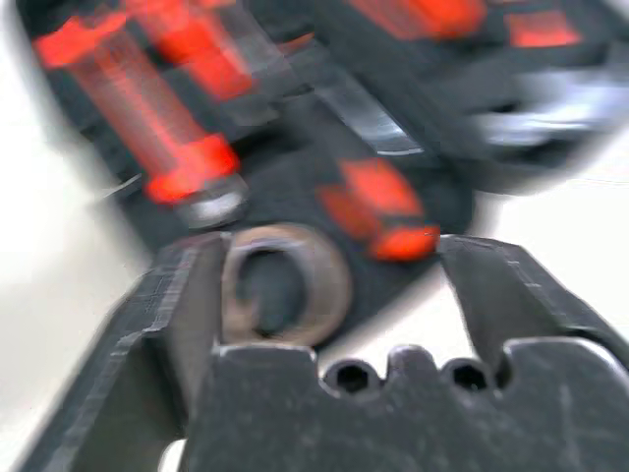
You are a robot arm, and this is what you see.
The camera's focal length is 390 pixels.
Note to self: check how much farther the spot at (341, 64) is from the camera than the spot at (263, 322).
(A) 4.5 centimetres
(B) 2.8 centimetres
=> (A)
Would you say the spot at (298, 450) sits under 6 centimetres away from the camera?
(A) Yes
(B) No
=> (A)
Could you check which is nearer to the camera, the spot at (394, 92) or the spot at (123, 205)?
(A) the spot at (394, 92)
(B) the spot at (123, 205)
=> (B)
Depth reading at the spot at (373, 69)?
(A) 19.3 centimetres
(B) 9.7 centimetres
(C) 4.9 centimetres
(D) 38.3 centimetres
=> (A)
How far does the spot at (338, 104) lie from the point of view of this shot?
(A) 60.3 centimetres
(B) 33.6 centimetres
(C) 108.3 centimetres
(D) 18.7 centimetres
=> (D)
